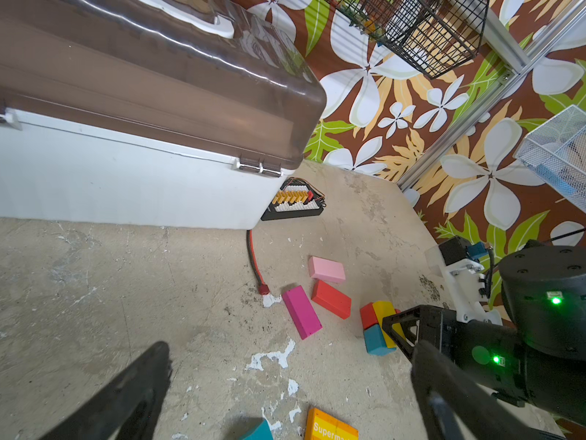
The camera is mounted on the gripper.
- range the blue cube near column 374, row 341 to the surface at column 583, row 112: 0.589 m
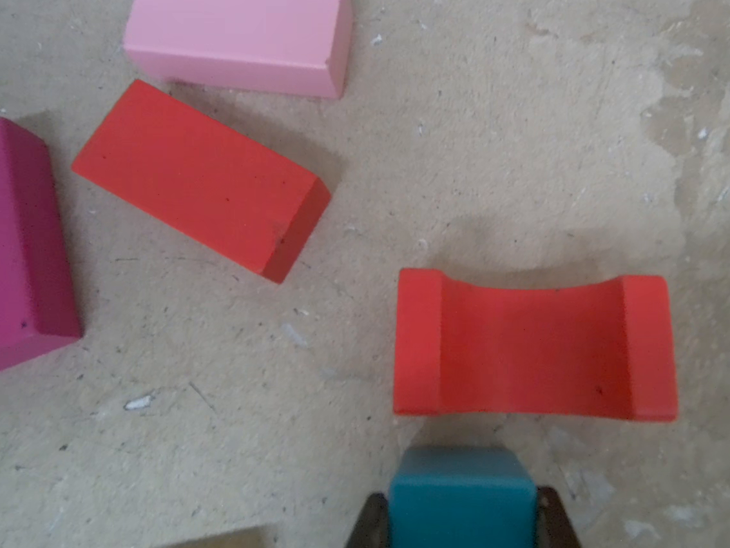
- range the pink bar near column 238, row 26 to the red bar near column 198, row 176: 0.044 m
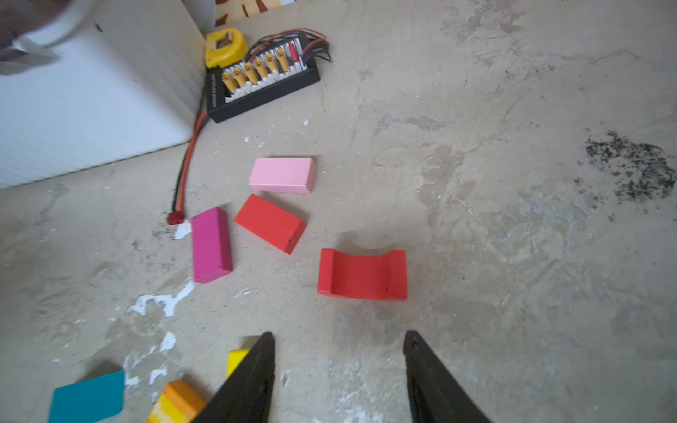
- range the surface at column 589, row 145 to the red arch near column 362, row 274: 0.207 m
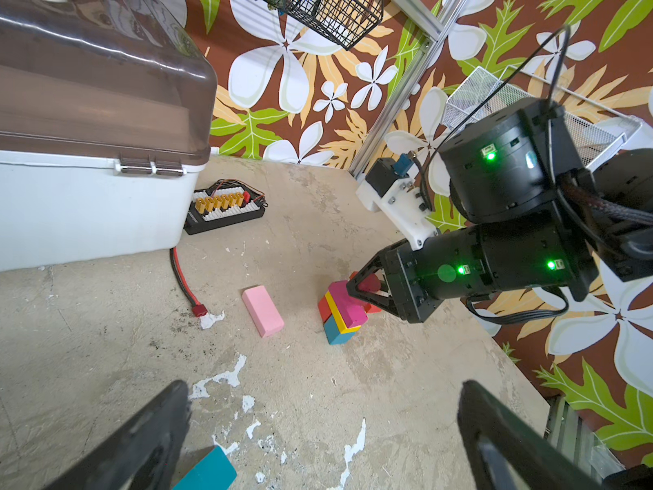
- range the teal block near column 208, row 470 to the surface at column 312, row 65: 0.633 m
